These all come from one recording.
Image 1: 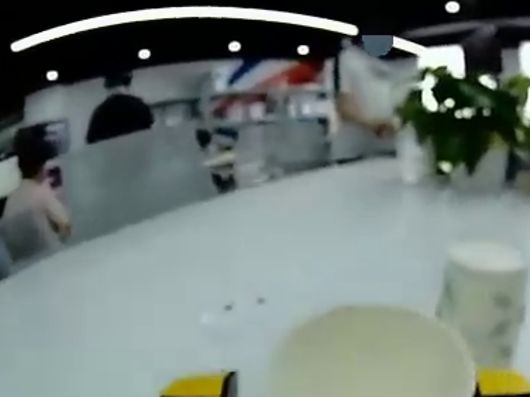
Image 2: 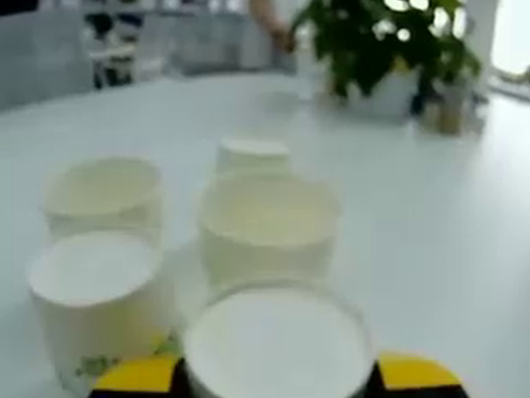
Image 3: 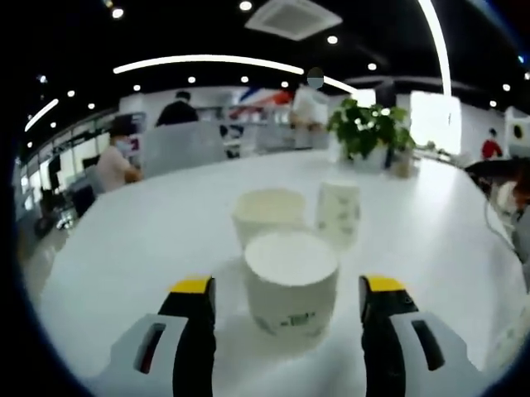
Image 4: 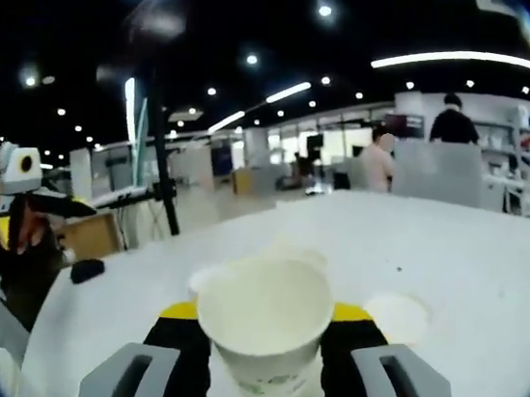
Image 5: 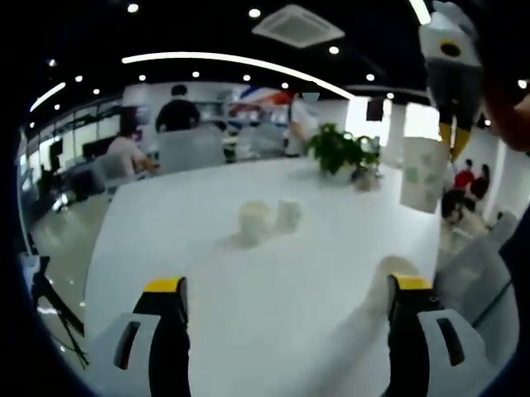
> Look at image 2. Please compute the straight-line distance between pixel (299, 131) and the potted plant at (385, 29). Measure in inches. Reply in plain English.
roughly 9.8 inches
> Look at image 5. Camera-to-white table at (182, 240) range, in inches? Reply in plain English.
The white table at (182, 240) sits about 14.9 inches away.
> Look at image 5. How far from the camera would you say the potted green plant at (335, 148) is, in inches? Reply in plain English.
Around 29.9 inches.
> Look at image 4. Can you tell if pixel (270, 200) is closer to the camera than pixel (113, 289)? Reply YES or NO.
NO
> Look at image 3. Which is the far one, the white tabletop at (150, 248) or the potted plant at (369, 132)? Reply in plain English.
It's the potted plant.
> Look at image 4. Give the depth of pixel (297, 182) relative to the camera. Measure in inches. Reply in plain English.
It's about 229.1 inches away.
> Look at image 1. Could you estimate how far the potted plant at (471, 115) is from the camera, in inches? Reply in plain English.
Depth: 18.4 inches.
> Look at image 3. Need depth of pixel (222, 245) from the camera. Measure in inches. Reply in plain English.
I'd say 9.3 inches.
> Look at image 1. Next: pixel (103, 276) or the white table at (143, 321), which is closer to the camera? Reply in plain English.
The white table at (143, 321), by the look of it.
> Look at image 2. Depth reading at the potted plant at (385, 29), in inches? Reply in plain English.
The potted plant at (385, 29) sits about 22.8 inches away.
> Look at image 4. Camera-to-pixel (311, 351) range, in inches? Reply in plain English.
Approximately 2.8 inches.
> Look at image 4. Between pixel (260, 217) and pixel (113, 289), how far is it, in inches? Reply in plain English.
About 19.2 inches, straight-line.
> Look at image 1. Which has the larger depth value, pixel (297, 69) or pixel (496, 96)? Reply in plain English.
My answer is pixel (297, 69).
